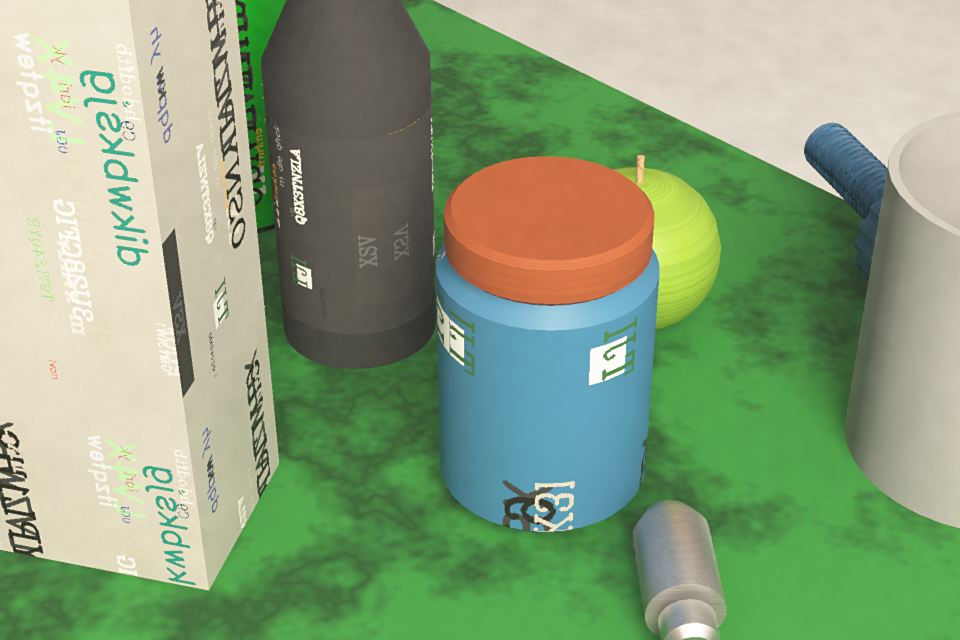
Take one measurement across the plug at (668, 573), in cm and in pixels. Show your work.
Physical size ≈ 2.2 cm
Edge pixels: (639, 578), (716, 565)
Apparent size = √((716 − 639)² + (578 − 565)²) = 78 px
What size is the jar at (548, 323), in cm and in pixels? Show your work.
Physical size ≈ 11.2 cm
Edge pixels: (548, 156), (548, 531)
Apparent size = 531 − 156 = 375 px
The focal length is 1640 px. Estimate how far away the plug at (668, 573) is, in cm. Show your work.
Depth = focal length × physical size ÷ apparent size = 1640 × 2.2 ÷ 78 = 46.3 cm
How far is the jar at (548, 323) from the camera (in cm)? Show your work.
Depth = focal length × physical size ÷ apparent size = 1640 × 11.2 ÷ 375 = 49.0 cm
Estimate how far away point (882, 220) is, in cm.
48.8
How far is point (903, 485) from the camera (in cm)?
50.7
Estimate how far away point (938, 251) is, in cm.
46.0
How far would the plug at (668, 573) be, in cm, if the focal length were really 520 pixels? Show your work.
Depth = focal length × physical size ÷ apparent size = 520 × 2.2 ÷ 78 = 14.7 cm
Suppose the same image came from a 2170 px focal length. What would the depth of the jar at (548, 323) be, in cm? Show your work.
Depth = focal length × physical size ÷ apparent size = 2170 × 11.2 ÷ 375 = 64.8 cm
